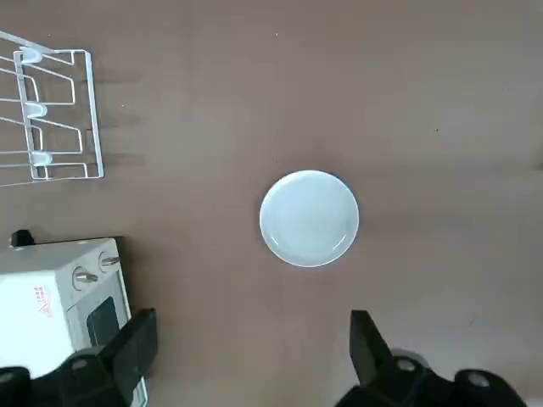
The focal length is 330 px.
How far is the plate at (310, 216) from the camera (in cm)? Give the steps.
Actual size ≈ 18.5 cm
Edge pixels: (260, 218), (358, 218)
Apparent size = 358 − 260 = 98 px
Depth = focal length × actual size / apparent size = 330 × 18.5 / 98 = 62.3 cm
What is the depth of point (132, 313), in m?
0.684
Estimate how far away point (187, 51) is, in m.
0.587
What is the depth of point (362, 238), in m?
0.640
